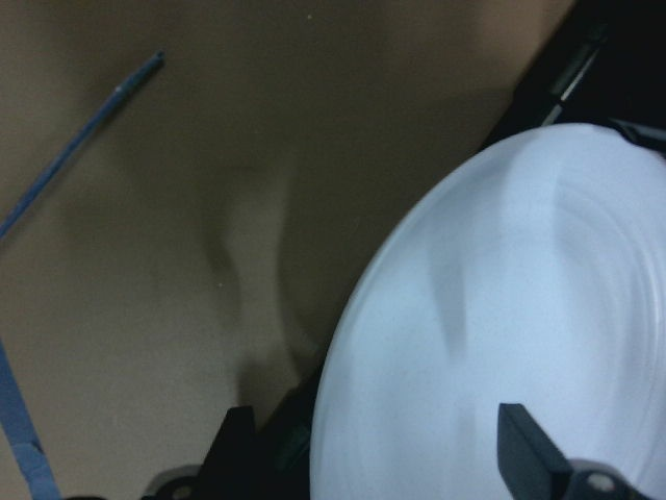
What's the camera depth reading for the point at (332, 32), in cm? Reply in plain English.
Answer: The z-distance from the camera to the point at (332, 32) is 18.4cm.
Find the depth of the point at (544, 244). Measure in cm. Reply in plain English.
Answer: Seen from the camera, the point at (544, 244) lies at a depth of 18.9cm.
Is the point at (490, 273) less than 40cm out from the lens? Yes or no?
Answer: yes
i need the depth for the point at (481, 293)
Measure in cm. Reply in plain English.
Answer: Seen from the camera, the point at (481, 293) lies at a depth of 18.4cm.
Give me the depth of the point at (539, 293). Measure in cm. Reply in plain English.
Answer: Measured from the camera, the point at (539, 293) is 19.4cm away.
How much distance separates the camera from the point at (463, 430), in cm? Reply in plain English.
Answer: In camera coordinates, the point at (463, 430) has a depth of 19.3cm.
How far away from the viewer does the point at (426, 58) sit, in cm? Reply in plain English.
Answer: From the lens, the point at (426, 58) is about 20.0cm away.
